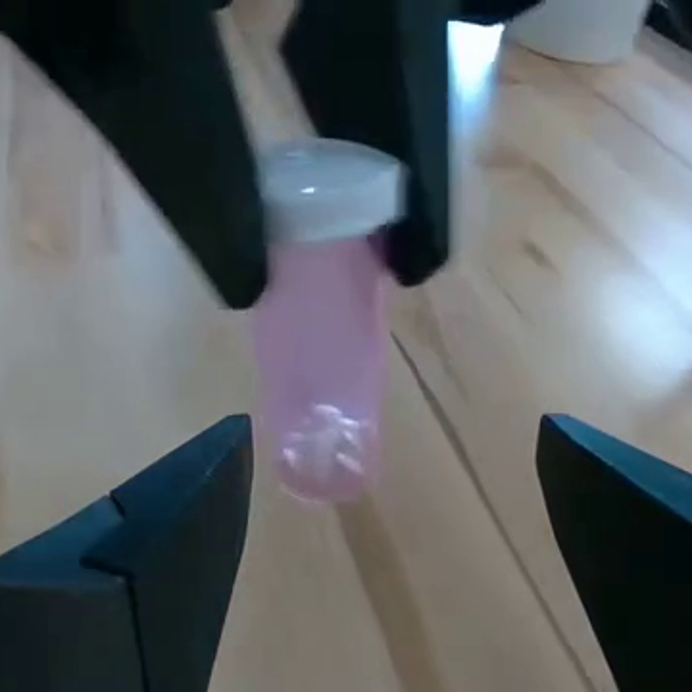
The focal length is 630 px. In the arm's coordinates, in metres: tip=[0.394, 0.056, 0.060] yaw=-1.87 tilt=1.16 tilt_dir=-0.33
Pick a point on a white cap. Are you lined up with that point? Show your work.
White cap: at (333, 193)
Where the gripper would land if lowered straight down: (375, 620)
Offset right in the picture ≈ -0.018 m
Offset up in the picture ≈ 0.007 m
Picture right, in the arm's axes = (cos(yaw), sin(yaw)) = (cos(-1.87), sin(-1.87)) = (-0.295, -0.956)
Picture up, in the arm's axes = (-sin(yaw), cos(yaw)) = (0.956, -0.295)
Move = offset right × picture right + offset up × picture up = -0.018 × (-0.295, -0.956) + 0.007 × (0.956, -0.295) = (0.012, 0.015) m
Target = tip + move = (0.394, 0.056) + (0.012, 0.015) = (0.406, 0.071) m
Distance to move = √(0.012² + 0.015²) = 0.019 m
Lined up (within 0.02 m)? 0.019 < 0.02, so yes
